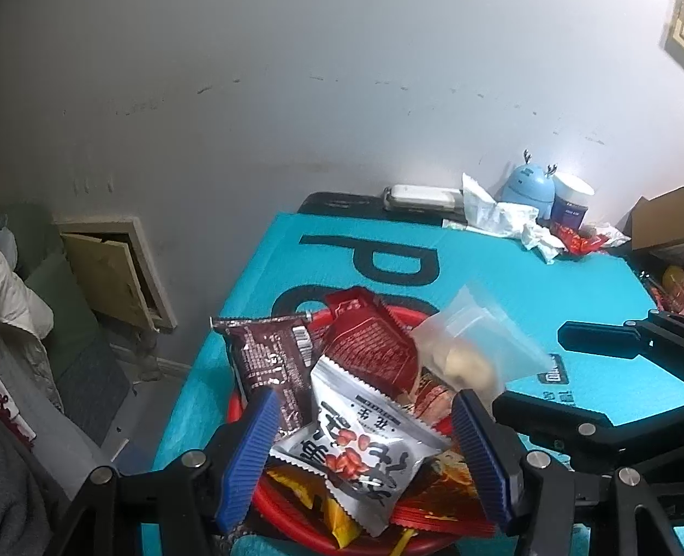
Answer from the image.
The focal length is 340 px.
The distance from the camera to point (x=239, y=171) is 0.584 meters.
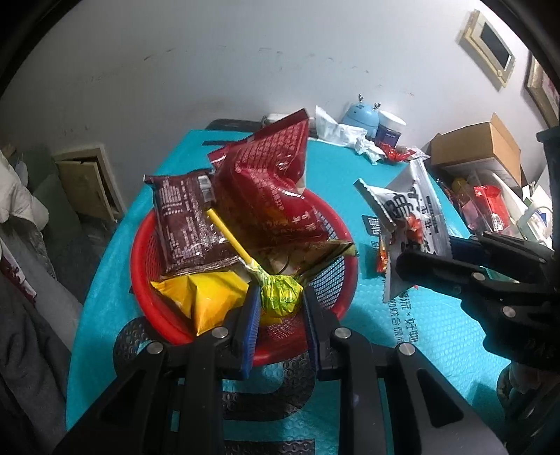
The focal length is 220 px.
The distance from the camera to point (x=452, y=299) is 0.214 meters.
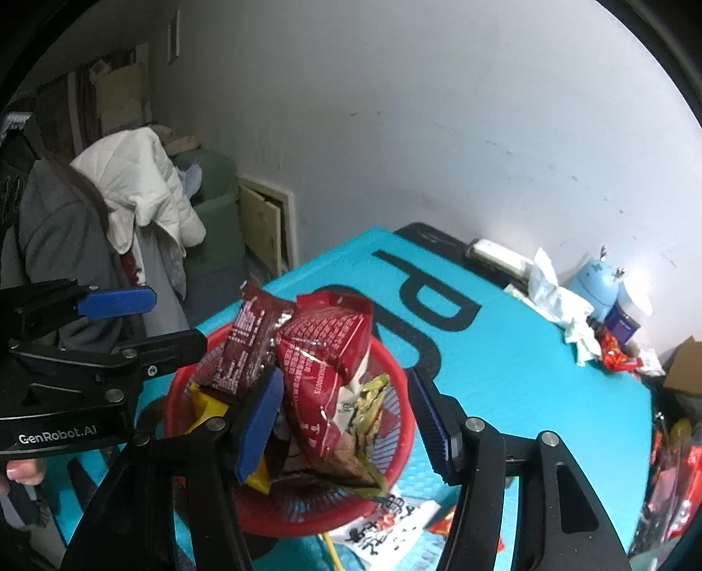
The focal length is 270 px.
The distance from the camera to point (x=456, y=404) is 0.085 meters.
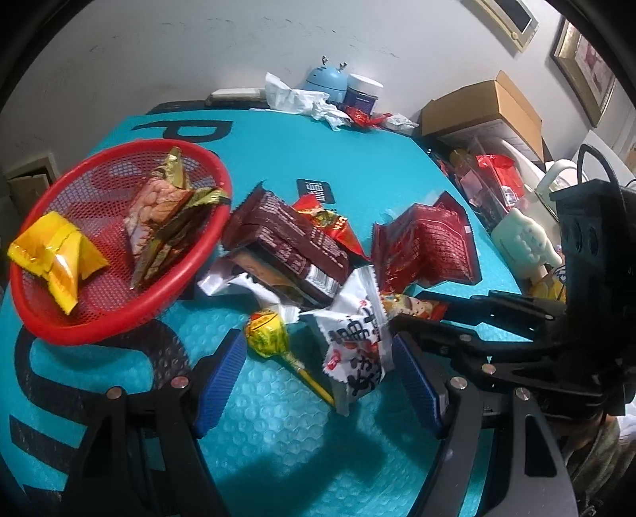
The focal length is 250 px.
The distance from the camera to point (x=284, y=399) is 0.130 meters.
